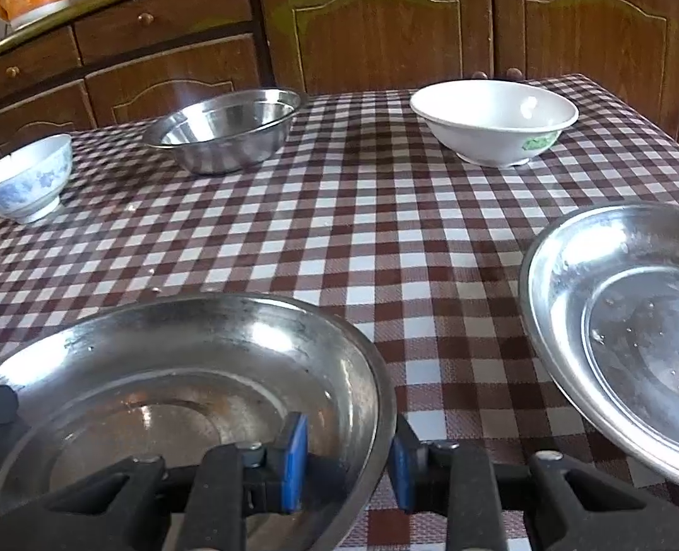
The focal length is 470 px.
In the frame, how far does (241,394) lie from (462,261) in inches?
6.17

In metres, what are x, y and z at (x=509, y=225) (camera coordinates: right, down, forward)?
(0.115, -0.035, 0.304)

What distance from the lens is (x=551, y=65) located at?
668 millimetres

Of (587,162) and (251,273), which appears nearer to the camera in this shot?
(251,273)

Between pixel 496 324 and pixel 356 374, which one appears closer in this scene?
pixel 356 374

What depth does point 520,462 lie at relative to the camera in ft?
0.533

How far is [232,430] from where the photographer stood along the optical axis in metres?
0.167

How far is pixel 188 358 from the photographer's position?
0.646 ft

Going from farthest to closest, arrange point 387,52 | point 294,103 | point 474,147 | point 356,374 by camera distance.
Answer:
1. point 387,52
2. point 294,103
3. point 474,147
4. point 356,374

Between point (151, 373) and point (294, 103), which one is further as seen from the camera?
point (294, 103)

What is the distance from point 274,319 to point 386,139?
0.310 m

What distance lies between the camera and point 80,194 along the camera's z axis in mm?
457

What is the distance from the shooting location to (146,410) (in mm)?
180

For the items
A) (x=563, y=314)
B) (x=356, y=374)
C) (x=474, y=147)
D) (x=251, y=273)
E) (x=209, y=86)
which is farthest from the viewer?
(x=209, y=86)

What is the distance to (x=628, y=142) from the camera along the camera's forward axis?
1.277 ft

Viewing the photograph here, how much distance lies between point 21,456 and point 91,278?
19.2 cm

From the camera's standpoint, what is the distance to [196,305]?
203mm

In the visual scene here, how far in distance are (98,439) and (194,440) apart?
0.044 meters

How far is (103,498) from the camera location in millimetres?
71

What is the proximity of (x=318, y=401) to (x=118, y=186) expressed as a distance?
39.0 centimetres

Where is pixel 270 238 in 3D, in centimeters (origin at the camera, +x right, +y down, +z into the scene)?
(-4.8, -2.6, 32.5)

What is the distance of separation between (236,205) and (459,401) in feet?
0.823

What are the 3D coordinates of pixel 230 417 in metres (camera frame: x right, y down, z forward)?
(-0.042, 0.055, 0.173)
